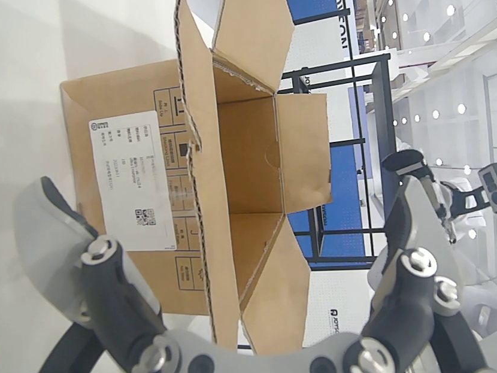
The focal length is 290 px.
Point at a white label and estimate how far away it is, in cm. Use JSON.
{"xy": [126, 143], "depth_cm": 26.3}
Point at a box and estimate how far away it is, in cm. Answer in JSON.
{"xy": [196, 113], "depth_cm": 12.4}
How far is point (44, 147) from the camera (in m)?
0.257
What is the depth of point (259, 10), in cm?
27.6
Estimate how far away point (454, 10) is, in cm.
421.7
